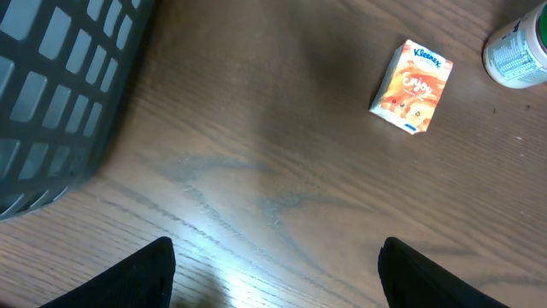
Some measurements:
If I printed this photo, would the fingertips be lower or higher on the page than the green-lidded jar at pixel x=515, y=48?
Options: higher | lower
lower

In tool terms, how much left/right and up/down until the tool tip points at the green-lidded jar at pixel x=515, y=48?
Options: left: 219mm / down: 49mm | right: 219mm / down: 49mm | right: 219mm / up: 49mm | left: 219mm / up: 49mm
right: 219mm / up: 49mm

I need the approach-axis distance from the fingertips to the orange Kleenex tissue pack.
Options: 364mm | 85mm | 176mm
176mm

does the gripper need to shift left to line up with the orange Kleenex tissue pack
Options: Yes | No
No

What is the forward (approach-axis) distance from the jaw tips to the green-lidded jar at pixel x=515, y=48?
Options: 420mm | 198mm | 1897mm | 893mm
198mm

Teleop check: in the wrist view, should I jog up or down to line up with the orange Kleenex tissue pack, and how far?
up: 8mm

